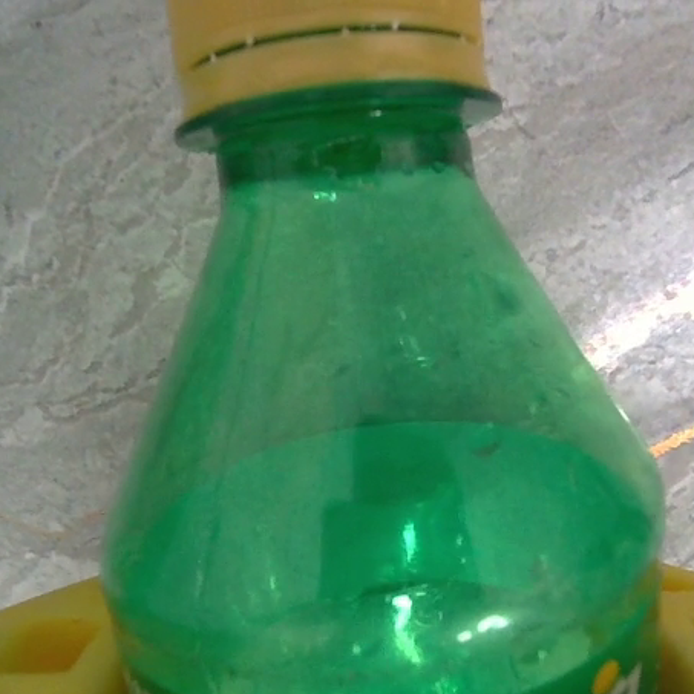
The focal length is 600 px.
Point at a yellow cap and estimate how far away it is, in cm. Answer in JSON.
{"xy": [244, 46], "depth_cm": 5.8}
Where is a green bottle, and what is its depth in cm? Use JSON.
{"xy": [388, 513], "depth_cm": 5.1}
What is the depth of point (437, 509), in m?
0.05
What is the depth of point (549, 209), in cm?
9.3
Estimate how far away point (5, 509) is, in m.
0.10
